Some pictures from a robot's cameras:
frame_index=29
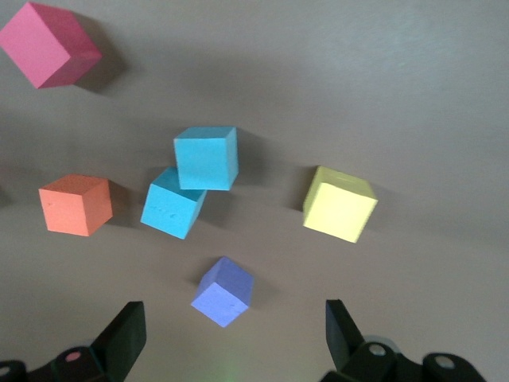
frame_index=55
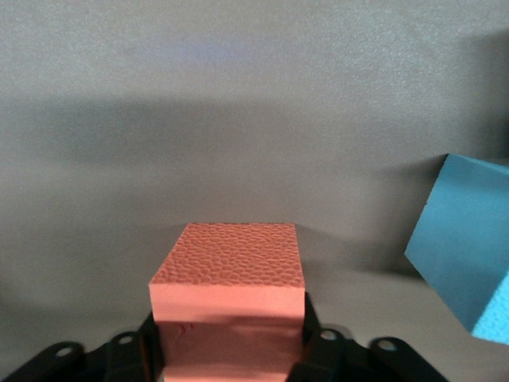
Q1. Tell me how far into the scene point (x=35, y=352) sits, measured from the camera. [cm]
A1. Point (x=35, y=352) sits about 20.6 cm away.

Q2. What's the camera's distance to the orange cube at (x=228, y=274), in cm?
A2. The orange cube at (x=228, y=274) sits about 11.8 cm away.

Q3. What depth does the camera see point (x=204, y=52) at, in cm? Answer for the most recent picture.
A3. Roughly 14.3 cm from the viewpoint.

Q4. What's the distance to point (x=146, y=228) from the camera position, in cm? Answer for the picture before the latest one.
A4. Estimated at 46.3 cm.

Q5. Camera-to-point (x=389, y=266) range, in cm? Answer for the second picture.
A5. That's 17.3 cm.

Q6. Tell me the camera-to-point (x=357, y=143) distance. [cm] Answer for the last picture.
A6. I'd say 15.3 cm.

